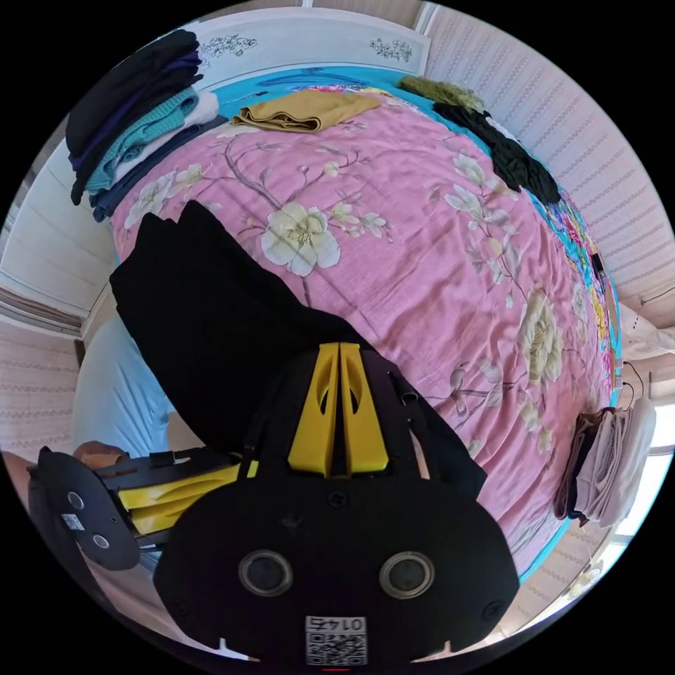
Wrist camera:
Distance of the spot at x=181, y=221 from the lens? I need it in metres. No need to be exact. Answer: 0.18 m.
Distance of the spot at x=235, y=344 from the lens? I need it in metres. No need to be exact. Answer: 0.17 m.
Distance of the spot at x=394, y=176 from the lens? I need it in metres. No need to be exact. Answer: 0.25 m.
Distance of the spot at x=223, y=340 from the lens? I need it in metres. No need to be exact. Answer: 0.17 m.
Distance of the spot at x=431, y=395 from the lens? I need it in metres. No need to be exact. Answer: 0.21 m.
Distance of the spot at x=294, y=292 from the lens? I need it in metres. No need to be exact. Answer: 0.21 m.
